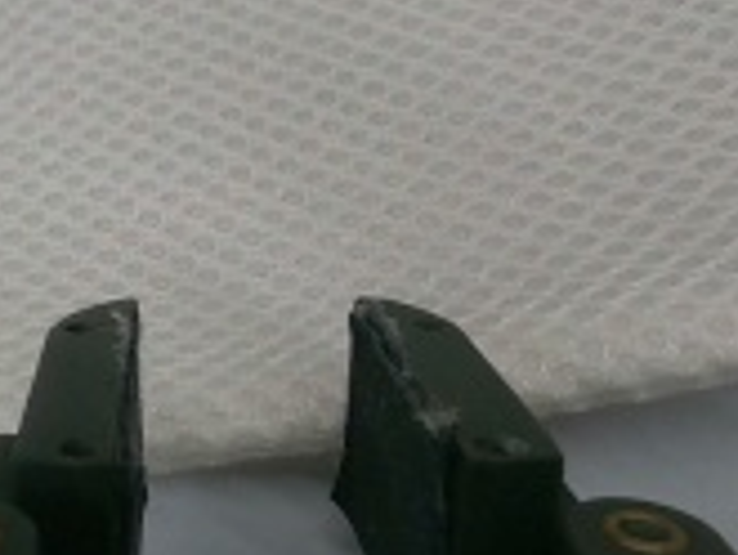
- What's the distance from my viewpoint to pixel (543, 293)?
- about 12.6 centimeters
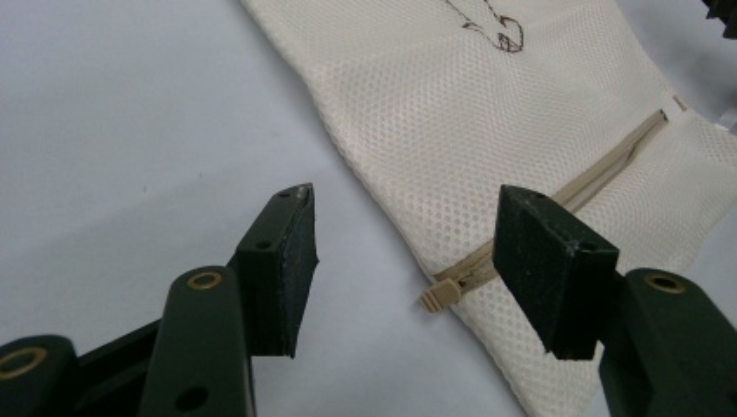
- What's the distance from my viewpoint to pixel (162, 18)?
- about 16.7 centimeters
